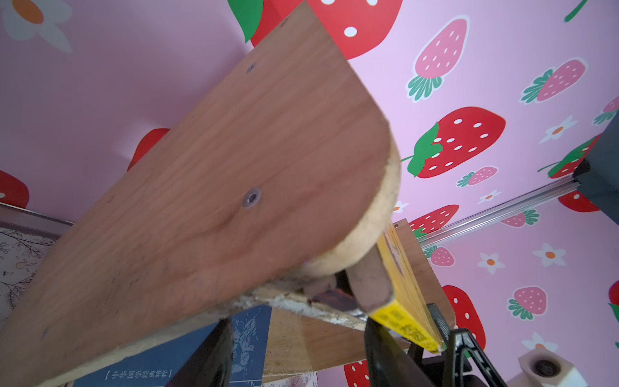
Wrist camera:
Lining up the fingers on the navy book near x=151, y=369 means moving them 12 cm to the left and 11 cm down.
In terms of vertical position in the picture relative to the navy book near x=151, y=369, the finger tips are further up.
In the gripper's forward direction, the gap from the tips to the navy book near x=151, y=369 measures 4 cm.
